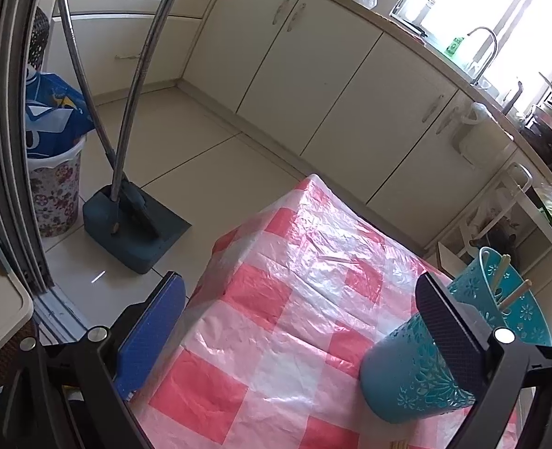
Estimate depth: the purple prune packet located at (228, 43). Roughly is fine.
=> can't see any purple prune packet
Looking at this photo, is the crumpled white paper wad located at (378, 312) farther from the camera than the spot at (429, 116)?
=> not in frame
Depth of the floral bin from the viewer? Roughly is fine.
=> 49 centimeters
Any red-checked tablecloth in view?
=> yes
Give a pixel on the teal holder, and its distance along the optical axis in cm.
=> (412, 371), 20 centimeters
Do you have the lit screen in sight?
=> no
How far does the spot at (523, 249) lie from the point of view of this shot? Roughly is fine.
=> 100 centimeters
